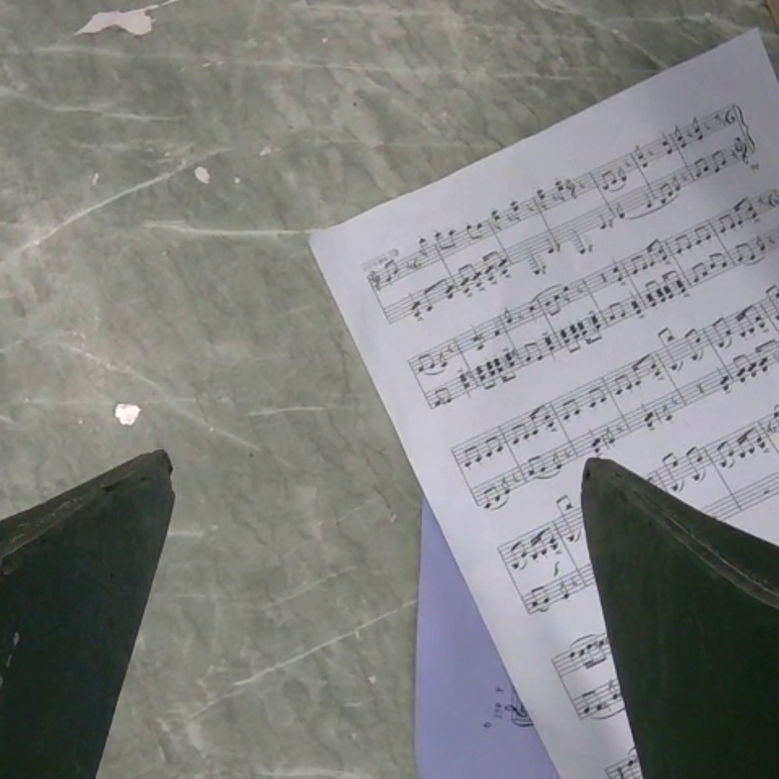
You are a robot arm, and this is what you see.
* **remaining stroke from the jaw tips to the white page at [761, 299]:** 13.2 cm
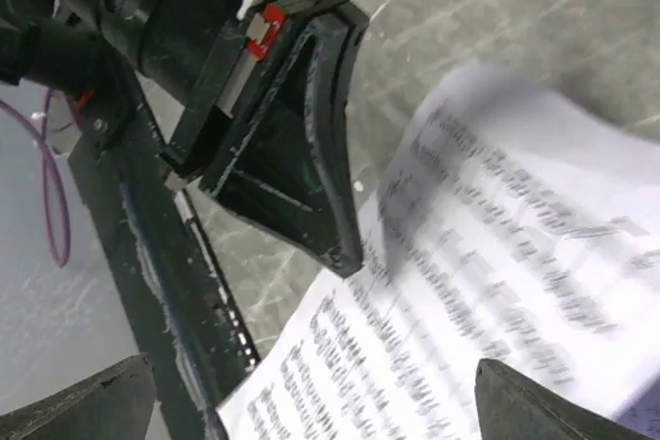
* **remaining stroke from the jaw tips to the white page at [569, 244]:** 10.6 cm
